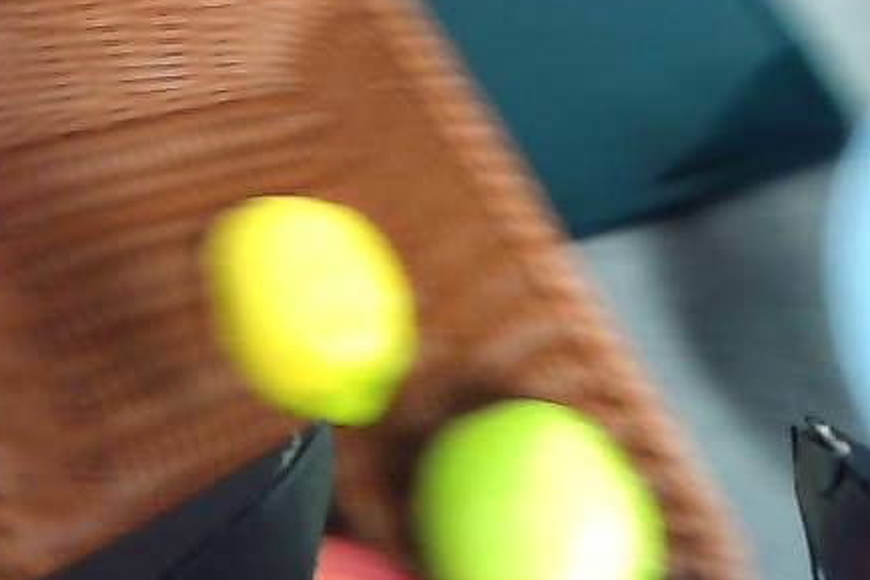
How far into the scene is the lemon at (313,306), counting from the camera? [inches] 11 in
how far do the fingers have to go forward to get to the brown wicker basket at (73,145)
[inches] 8 in
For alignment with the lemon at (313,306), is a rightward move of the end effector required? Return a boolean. false
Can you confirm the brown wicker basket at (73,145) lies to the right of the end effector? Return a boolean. false
